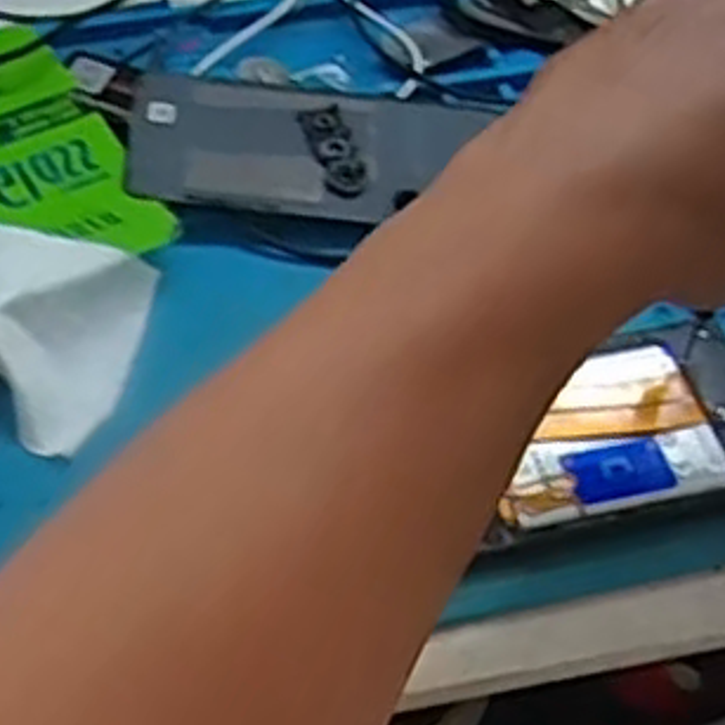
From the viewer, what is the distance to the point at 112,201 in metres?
0.508

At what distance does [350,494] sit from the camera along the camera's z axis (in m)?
0.288

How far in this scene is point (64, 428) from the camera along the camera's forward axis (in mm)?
468

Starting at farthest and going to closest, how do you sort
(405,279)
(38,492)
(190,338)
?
(190,338)
(38,492)
(405,279)

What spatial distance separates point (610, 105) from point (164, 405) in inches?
8.76

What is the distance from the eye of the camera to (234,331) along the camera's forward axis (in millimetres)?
511

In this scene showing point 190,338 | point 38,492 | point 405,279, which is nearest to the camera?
point 405,279

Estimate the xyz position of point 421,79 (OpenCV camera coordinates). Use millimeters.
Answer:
(26, -126, 582)

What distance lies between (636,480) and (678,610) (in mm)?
46

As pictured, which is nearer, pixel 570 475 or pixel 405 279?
pixel 405 279

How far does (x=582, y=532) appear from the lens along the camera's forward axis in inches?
18.14

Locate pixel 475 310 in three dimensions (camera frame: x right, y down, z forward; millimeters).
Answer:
(26, -12, 310)

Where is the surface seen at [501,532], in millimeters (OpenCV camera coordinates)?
(46, 57, 455)

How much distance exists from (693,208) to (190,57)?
325 millimetres

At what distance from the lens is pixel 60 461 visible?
0.460 metres

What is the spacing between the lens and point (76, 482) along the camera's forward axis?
458 mm

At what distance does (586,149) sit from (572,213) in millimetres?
17

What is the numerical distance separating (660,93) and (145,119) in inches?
10.75

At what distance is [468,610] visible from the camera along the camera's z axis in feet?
1.461

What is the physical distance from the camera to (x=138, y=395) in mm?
484

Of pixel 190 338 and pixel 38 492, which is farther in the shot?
pixel 190 338

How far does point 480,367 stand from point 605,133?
6.7cm
